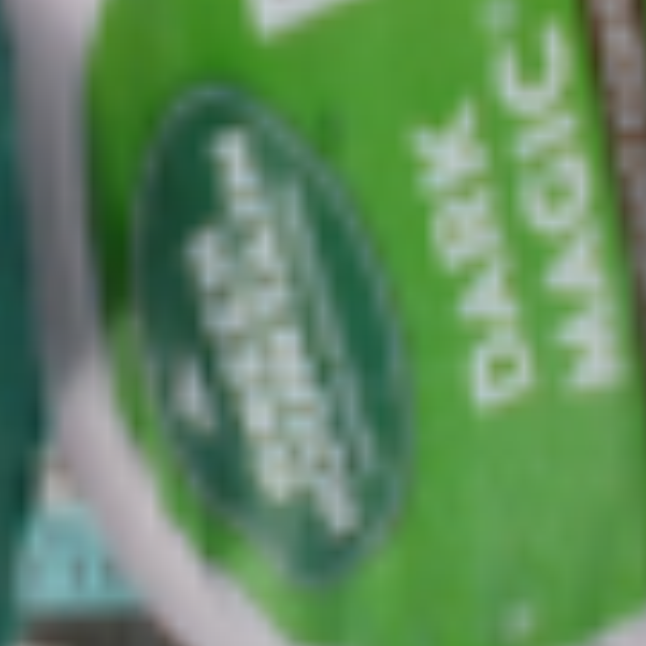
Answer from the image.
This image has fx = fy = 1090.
Q: The spot at (x=610, y=7) or the spot at (x=193, y=495): which one is farther away from the camera?
A: spot at (x=193, y=495)
Q: what shape is the logo patch on the label?
A: roughly oval
Q: How far away from the viewer does the spot at (x=595, y=552) sit? (Unit: cm) Digits only.
A: 10.1
Q: How long would a straight line from the spot at (x=466, y=265) to the kcup located at (x=351, y=294) be? (Unit: cm) Digits only.
A: 1.0
Q: describe what's in this frame
A: A blurry, rotated close-up of a bright green label with a pale rim, showing a dark green oval logo and the words DARK MAGIC in white.
gripper replacement cost: 1470 USD, lead time: 12 days
Q: how much does the gripper replacement cost?
A: The gripper replacement costs 1470 USD.
